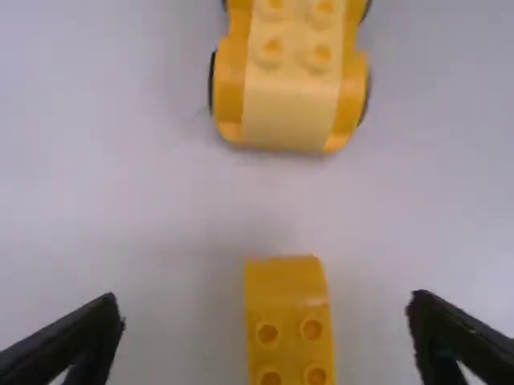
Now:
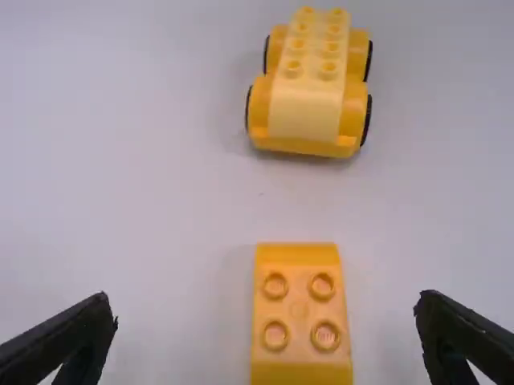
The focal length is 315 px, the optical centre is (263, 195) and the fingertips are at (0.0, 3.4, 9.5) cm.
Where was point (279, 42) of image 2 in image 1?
out of view
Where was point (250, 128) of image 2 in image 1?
[218, 121]
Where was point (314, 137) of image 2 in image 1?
[300, 139]
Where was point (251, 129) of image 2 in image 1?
[219, 123]
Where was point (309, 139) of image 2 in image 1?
[294, 141]
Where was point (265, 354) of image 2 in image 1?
out of view
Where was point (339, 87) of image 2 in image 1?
[334, 79]
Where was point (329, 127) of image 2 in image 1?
[320, 130]
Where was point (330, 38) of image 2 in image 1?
out of view
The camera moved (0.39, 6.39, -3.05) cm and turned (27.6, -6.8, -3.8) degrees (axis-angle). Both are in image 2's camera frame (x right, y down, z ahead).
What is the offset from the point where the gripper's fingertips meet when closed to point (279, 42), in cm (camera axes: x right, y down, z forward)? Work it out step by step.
Match in image 1: out of view, so can't triangulate
Depth ≈ 17.2 cm
Right of the camera ≈ 0.8 cm
Down from the camera ≈ -8.5 cm
Offset = (right, down, depth) − fingertips = (0.8, -8.5, 17.2) − (0.0, 3.4, 9.5) = (0.8, -11.9, 7.7) cm
Is that point where the fingertips would close? no
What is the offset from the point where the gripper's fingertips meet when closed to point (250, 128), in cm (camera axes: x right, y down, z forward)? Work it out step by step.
Match in image 1: (218, 121)
Lens distortion: small
With the camera's turn undone = (218, 121) rotated by (-27.6, 6.8, 3.8) degrees = (256, 274)
Disparity in y = 274 − 128 = 146 px
Pixels from centre = 274 − 195 = 79 px
Depth = (focal length × move down − pixels from centre × move ahead) / disparity = (315 × 6.39 − 79 × (-3.05)) / 146 = (2012.85 − (-240.95)) / 146 = 2253.8 / 146 = 15.4 cm
Right of the camera = (x − centre x) × depth / focal length = (250 − 263) × 15.4 / 315 = -0.6 cm
Down from the camera = (y − centre y) × depth / focal length = (128 − 195) × 15.4 / 315 = -3.3 cm
Offset = (right, down, depth) − fingertips = (-0.6, -3.3, 15.4) − (0.0, 3.4, 9.5) = (-0.6, -6.7, 5.9) cm
Is that point where the fingertips would close? no
